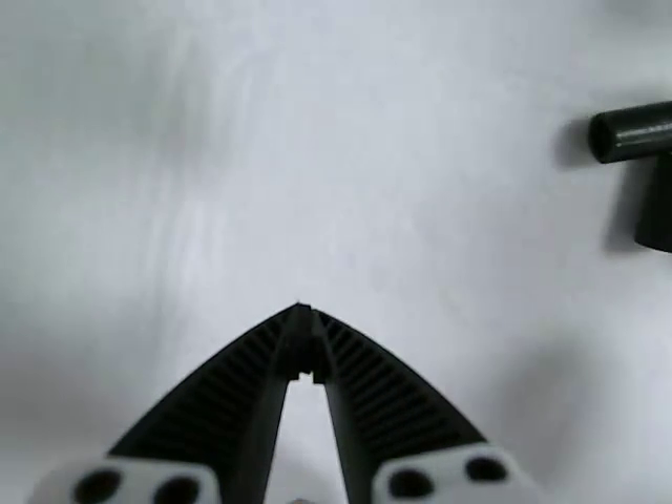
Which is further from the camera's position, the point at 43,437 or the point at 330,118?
the point at 43,437

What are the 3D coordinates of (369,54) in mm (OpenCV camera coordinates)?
(11, -69, 166)

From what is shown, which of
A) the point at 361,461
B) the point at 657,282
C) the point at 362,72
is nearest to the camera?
the point at 361,461

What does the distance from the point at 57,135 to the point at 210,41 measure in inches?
2.60

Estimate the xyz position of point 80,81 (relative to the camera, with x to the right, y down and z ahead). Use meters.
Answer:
(-0.090, -0.060, 0.168)

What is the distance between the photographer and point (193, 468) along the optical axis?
0.253 feet

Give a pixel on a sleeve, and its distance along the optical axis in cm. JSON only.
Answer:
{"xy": [630, 130], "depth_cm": 16.0}

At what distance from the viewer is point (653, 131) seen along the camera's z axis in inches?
6.33

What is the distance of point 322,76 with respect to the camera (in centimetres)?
16.8

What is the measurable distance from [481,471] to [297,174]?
4.88 inches

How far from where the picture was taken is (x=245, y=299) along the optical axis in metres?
0.19

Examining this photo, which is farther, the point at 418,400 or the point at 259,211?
the point at 259,211

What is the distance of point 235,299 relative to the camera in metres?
0.19

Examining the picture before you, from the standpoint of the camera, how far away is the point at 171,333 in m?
0.19

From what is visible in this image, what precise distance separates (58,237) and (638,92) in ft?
0.73

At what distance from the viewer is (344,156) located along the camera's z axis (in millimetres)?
175

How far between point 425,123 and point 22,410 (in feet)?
0.67

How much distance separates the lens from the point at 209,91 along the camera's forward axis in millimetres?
169
